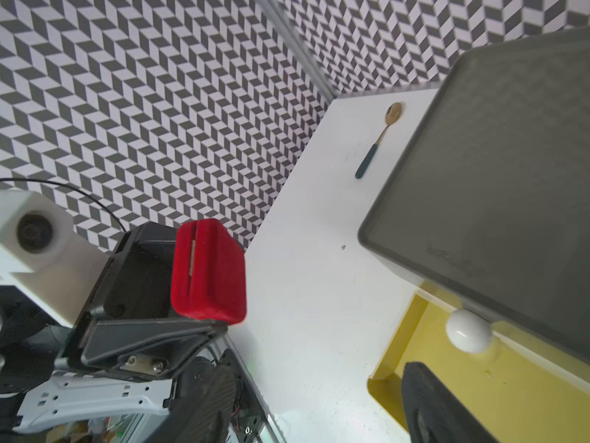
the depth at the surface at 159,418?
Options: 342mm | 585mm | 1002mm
585mm
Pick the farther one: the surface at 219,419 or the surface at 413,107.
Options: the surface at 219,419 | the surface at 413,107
the surface at 413,107
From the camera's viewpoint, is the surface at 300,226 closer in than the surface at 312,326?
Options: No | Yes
No
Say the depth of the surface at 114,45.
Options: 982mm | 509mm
509mm
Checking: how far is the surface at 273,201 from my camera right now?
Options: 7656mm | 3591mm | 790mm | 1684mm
790mm
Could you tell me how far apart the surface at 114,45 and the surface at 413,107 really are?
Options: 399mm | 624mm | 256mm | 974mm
624mm
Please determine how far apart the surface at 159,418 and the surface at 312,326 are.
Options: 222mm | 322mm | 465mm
465mm
